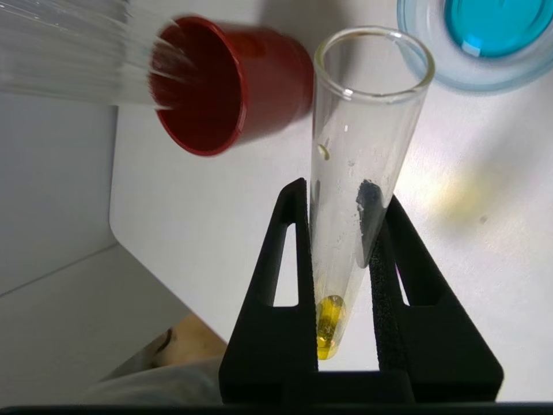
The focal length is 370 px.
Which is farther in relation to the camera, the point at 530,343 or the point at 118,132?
the point at 118,132

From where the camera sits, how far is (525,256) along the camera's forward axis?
22.9 cm

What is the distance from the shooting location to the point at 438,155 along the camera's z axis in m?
0.243

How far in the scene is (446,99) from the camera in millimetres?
229

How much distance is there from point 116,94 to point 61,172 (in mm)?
106

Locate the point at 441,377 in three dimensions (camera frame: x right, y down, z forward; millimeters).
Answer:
(29, 30, 64)

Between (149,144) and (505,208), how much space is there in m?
0.358

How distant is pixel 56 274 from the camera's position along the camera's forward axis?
1.679 feet

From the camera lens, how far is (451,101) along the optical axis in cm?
22.7

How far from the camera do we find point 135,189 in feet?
1.543

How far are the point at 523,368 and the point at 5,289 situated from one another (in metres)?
0.537

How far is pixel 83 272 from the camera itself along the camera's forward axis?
0.554 metres

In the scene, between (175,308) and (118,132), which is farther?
(175,308)

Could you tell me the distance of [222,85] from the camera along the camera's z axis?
0.903ft

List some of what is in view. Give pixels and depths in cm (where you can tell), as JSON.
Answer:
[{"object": "container", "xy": [430, 63]}, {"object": "red cup", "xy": [227, 87], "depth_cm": 28.0}, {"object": "blurred clear tube", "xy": [67, 63]}]

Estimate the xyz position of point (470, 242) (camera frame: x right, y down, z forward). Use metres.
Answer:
(0.135, 0.025, 0.248)

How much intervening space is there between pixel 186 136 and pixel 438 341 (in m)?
0.218

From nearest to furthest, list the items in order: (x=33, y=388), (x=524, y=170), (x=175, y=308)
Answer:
(x=524, y=170), (x=33, y=388), (x=175, y=308)
